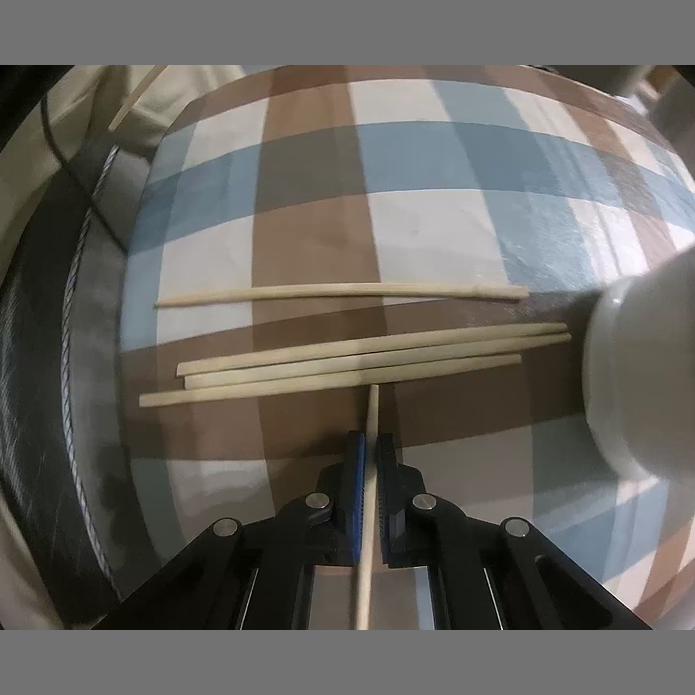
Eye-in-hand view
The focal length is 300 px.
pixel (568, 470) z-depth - 105 millimetres.
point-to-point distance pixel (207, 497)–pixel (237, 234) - 130 millimetres.
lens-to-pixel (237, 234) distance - 137 millimetres.
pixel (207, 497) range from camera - 120 millimetres.
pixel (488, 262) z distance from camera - 124 millimetres.
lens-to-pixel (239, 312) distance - 131 millimetres.
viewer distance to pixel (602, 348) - 77 millimetres.
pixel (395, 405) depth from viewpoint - 118 millimetres.
